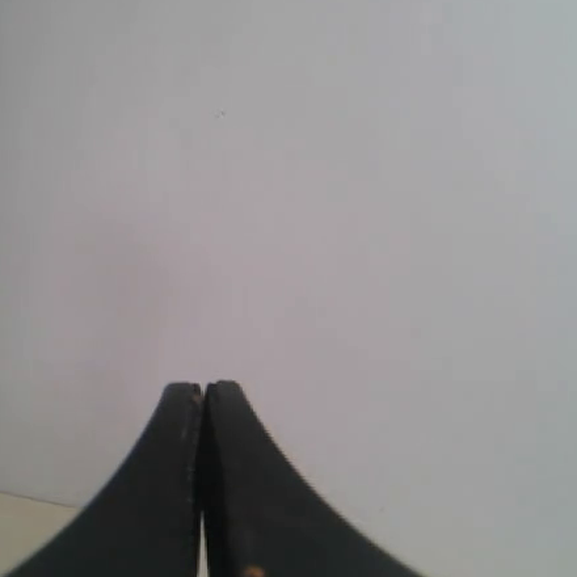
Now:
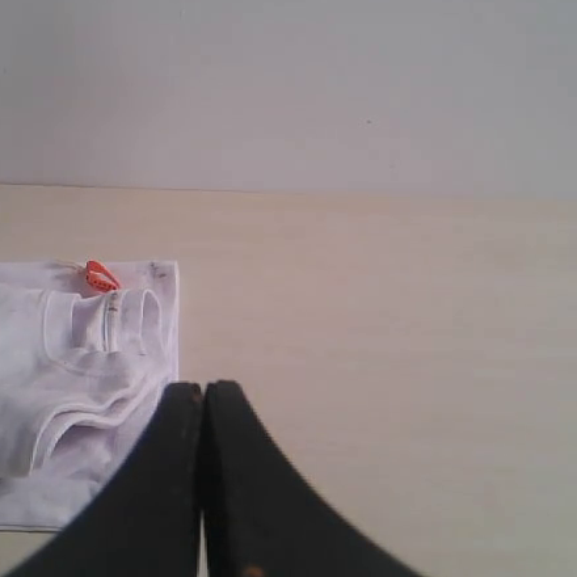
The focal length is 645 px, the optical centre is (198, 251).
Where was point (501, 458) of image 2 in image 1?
out of view
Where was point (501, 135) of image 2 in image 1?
[502, 544]
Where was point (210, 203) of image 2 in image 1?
hidden
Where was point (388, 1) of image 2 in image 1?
[405, 427]
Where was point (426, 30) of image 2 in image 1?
[435, 452]
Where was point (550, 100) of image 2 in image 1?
[540, 522]
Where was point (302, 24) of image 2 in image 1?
[337, 430]
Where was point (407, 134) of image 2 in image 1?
[422, 528]
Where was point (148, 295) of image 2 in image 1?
out of view
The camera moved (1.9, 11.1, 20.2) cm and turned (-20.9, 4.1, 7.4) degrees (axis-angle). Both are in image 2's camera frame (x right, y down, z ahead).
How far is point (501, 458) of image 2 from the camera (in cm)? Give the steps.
In image 1: out of view, so can't triangulate
Depth ~ 36.6 cm
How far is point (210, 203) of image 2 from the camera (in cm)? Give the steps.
In image 1: hidden, so can't triangulate
Depth ~ 66.3 cm
